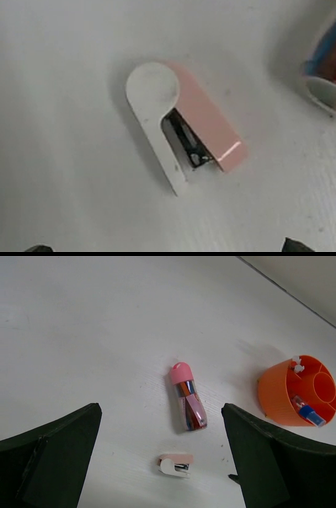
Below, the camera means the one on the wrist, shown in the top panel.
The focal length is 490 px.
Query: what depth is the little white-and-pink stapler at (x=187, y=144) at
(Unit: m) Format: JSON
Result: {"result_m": 0.237}
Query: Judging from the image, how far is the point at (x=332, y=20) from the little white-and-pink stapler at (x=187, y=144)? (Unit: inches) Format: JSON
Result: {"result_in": 3.4}
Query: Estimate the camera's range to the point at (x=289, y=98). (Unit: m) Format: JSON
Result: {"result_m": 0.253}
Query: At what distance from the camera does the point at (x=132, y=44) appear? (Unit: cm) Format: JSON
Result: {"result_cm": 25.9}
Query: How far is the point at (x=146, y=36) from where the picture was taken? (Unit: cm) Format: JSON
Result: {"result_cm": 25.9}
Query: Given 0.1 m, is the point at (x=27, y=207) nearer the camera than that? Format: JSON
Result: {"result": false}
